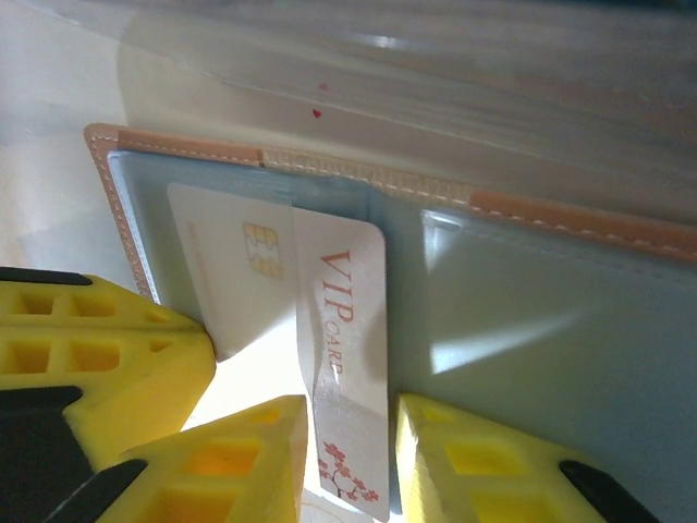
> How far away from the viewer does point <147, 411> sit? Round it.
4 in.
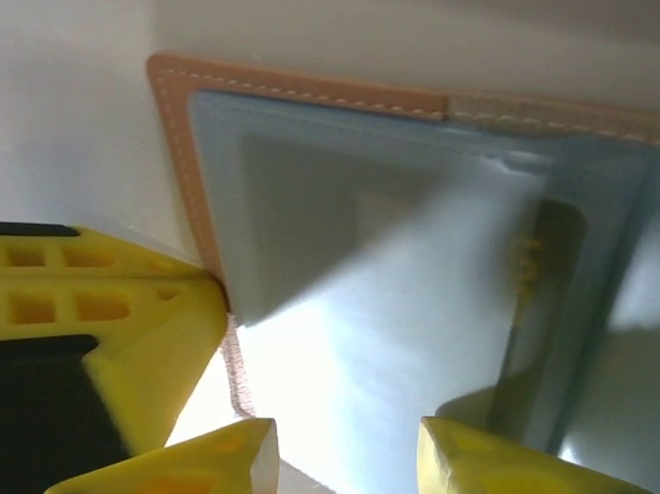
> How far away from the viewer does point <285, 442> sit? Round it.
5 in.
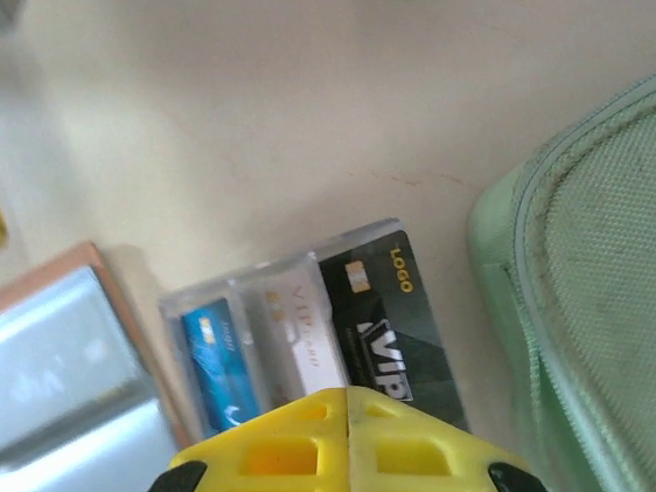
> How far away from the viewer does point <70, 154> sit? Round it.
9 in.
